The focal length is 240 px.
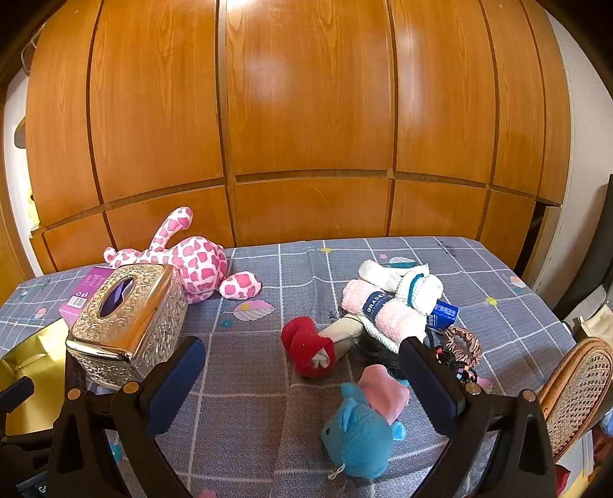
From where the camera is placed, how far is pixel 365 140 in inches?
18.45

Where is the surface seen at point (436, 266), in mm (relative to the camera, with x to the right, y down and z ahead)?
(298, -3, 461)

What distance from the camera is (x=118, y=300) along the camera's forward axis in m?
0.22

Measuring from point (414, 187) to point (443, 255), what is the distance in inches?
7.48

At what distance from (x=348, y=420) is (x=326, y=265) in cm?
33.6

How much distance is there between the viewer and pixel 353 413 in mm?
159

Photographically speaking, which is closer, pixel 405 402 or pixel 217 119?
pixel 405 402

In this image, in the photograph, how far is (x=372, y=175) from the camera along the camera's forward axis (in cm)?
51.9

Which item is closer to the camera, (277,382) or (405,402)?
(405,402)

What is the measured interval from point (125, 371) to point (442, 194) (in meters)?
0.75

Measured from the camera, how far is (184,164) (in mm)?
450

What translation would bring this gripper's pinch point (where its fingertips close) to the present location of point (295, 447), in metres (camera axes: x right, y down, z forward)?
(-0.007, 0.141, 0.055)

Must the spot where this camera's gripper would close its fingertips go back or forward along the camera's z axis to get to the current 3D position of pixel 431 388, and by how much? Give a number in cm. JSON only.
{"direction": "back", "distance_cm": 6.0}

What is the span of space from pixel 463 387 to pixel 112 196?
71.5cm

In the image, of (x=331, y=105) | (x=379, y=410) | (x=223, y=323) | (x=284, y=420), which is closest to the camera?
(x=379, y=410)

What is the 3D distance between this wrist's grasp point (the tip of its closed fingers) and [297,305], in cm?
25.1

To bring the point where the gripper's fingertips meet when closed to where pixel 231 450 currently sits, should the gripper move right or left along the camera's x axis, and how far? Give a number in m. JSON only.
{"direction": "left", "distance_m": 0.073}

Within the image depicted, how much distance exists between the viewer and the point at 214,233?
0.55 m

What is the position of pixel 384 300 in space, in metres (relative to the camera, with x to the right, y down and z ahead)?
(0.101, 0.040, 0.275)

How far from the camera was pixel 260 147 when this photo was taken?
459 mm

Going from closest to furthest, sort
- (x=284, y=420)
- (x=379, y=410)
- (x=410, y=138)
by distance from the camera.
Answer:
(x=379, y=410)
(x=284, y=420)
(x=410, y=138)

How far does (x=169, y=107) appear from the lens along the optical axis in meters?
0.37

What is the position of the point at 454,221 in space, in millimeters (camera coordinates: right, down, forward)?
(464, -141, 599)

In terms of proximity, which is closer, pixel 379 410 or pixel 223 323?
pixel 379 410

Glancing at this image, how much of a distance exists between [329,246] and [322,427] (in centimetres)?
38.9

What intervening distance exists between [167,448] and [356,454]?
197 mm

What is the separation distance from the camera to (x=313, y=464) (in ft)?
0.55
